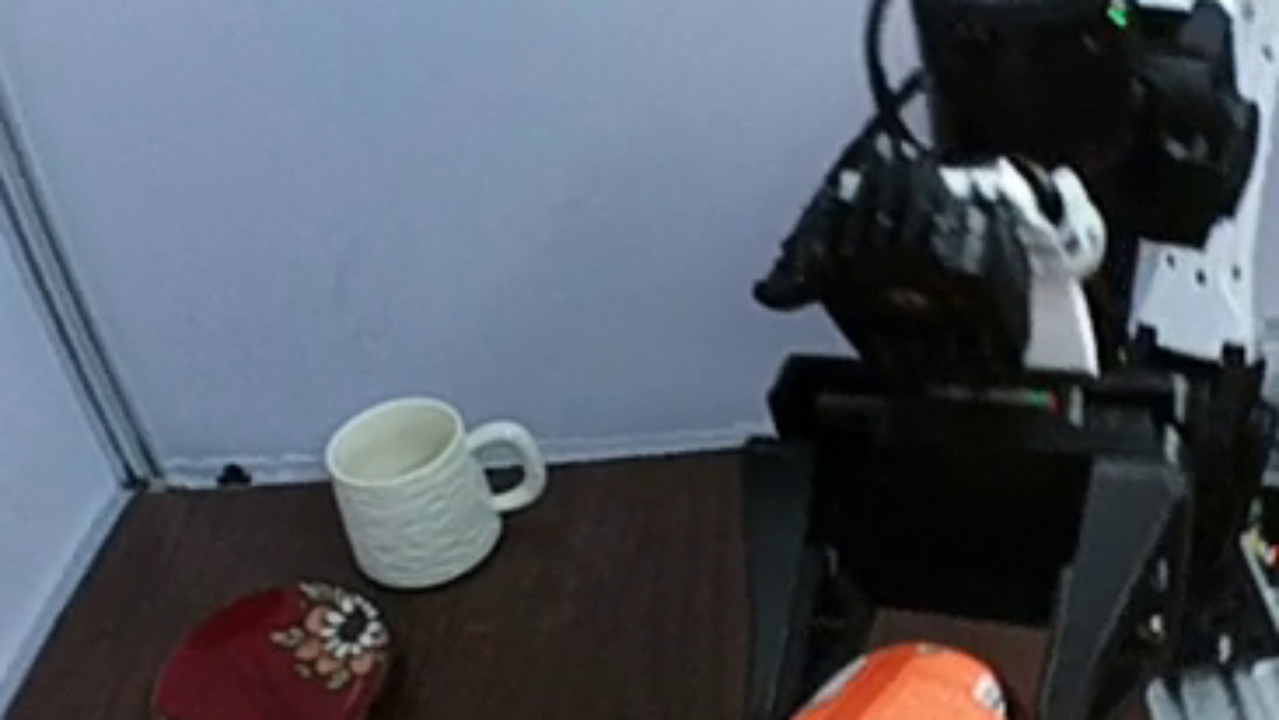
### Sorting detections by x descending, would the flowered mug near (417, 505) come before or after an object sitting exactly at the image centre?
after

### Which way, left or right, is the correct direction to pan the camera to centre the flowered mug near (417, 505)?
left

